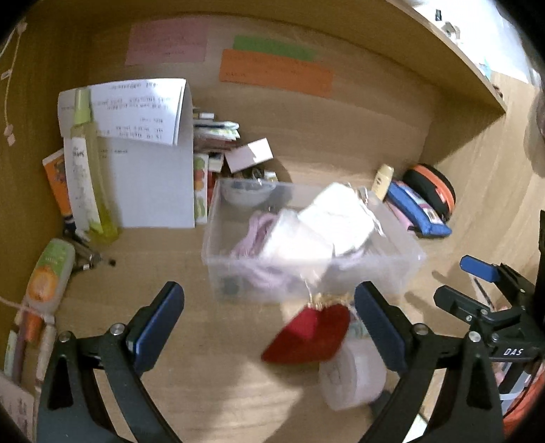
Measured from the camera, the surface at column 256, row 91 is 0.335 m away.
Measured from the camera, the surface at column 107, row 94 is 0.158 m away.
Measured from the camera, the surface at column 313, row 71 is 0.328 m away.
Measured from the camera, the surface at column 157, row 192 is 0.274 m away.
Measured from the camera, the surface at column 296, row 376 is 0.165 m away.
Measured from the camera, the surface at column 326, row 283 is 0.223 m away.
